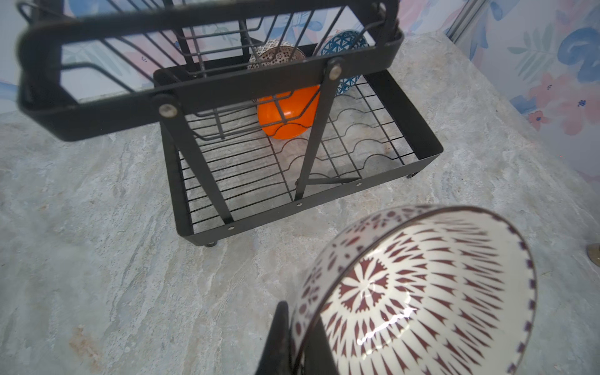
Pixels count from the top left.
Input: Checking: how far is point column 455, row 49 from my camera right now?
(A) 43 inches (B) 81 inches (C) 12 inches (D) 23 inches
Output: (D) 23 inches
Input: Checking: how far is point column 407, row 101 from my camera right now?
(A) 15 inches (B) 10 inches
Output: (A) 15 inches
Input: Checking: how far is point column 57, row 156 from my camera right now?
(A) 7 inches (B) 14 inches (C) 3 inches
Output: (B) 14 inches
